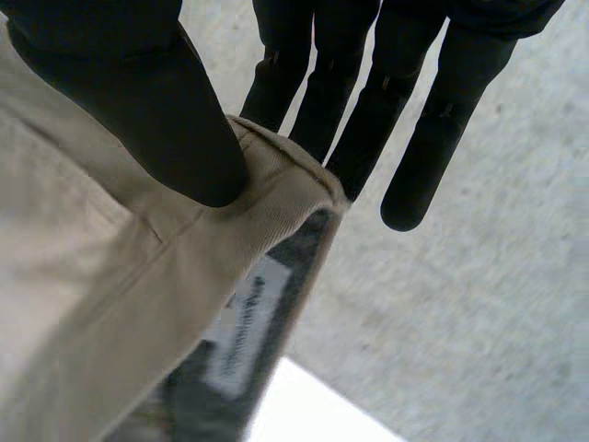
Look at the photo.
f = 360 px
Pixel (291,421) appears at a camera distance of 20.4 inches.
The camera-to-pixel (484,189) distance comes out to 24.8 inches.
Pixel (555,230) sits 24.0 inches from the camera.
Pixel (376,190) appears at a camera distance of 26.2 inches.
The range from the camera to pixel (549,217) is 24.0 inches.
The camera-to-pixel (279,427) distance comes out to 19.6 inches.
